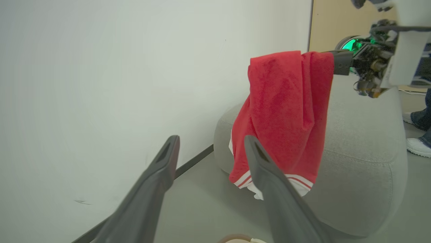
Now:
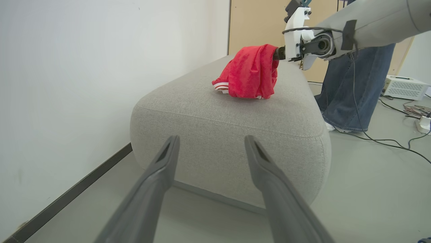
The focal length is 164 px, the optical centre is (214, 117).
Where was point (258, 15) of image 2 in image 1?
[344, 17]
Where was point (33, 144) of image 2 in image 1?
[156, 140]
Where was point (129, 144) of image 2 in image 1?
[212, 145]
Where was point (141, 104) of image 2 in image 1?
[225, 118]
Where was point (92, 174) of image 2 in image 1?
[186, 165]
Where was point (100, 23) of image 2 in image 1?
[199, 56]
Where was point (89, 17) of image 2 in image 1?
[192, 54]
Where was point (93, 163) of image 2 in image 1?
[187, 157]
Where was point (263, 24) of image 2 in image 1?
[350, 27]
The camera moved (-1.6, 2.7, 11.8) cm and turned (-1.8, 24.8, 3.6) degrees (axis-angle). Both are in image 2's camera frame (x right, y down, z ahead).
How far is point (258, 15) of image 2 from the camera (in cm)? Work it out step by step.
In image 1: (344, 17)
Lens distortion: too large to triangulate
Estimated depth: about 167.4 cm
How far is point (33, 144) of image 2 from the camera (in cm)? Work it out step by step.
In image 1: (156, 140)
Lens distortion: too large to triangulate
Estimated depth: about 42.7 cm
